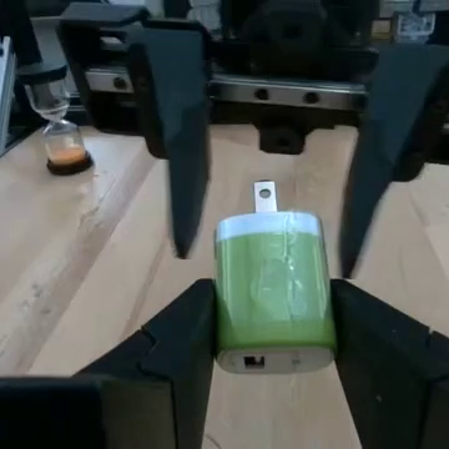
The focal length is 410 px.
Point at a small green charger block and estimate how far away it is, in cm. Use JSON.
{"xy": [272, 280], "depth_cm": 9.6}
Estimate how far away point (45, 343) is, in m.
0.23
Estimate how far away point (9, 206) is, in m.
0.37
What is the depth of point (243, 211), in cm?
33.8
